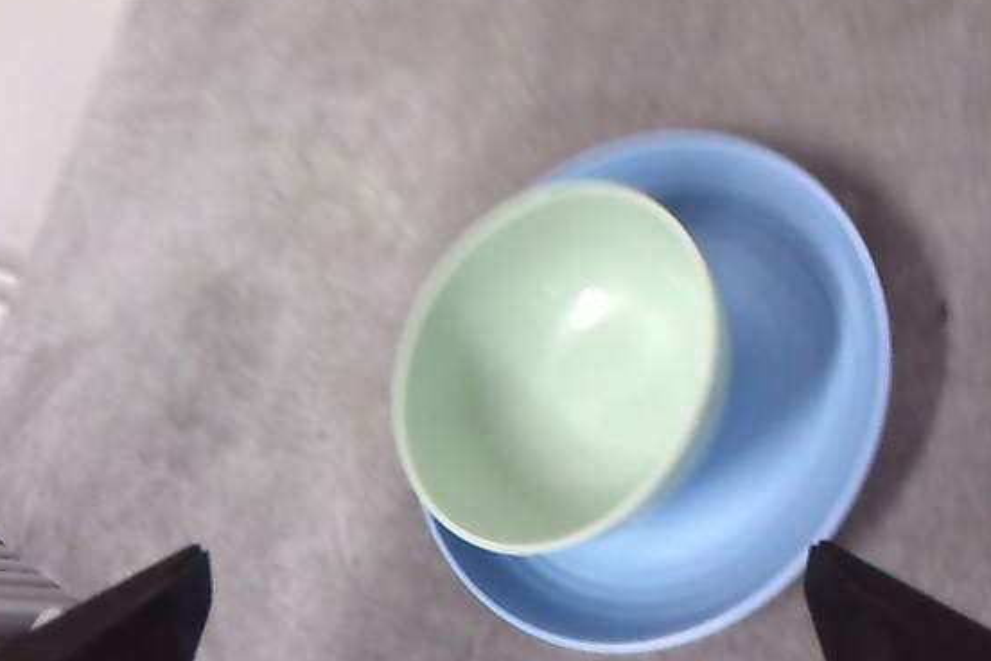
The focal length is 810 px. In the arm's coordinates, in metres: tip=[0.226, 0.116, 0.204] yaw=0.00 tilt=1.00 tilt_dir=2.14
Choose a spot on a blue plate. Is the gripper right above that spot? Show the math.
Blue plate: at (695, 564)
Where the gripper would land: (877, 660)
Offset right in the picture ≈ -0.053 m
Offset up in the picture ≈ 0.033 m
Picture right, in the arm's axes = (cos(yaw), sin(yaw)) = (cos(0.00), sin(0.00)) = (1.000, 0.000)
Picture up, in the arm's axes = (-sin(yaw), cos(yaw)) = (0.000, 1.000)
Move = offset right · picture right + offset up · picture up = -0.053 · (1.000, 0.000) + 0.033 · (0.000, 1.000) = (-0.053, 0.033) m
Target = tip + move = (0.226, 0.116) + (-0.053, 0.033) = (0.173, 0.149) m
Length of the move = √((-0.053)² + 0.033²) = 0.062 m
Lined up (within 0.02 m)? 0.062 ≥ 0.02, so no
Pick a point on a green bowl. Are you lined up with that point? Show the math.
Green bowl: at (559, 369)
Where the gripper would land: (877, 660)
Offset right in the picture ≈ -0.104 m
Offset up in the picture ≈ 0.120 m
Picture right, in the arm's axes = (cos(yaw), sin(yaw)) = (cos(0.00), sin(0.00)) = (1.000, 0.000)
Picture up, in the arm's axes = (-sin(yaw), cos(yaw)) = (0.000, 1.000)
Move = offset right · picture right + offset up · picture up = -0.104 · (1.000, 0.000) + 0.120 · (0.000, 1.000) = (-0.104, 0.120) m
Target = tip + move = (0.226, 0.116) + (-0.104, 0.120) = (0.122, 0.236) m
Length of the move = √((-0.104)² + 0.120²) = 0.159 m
Lined up (within 0.02 m)? 0.159 ≥ 0.02, so no
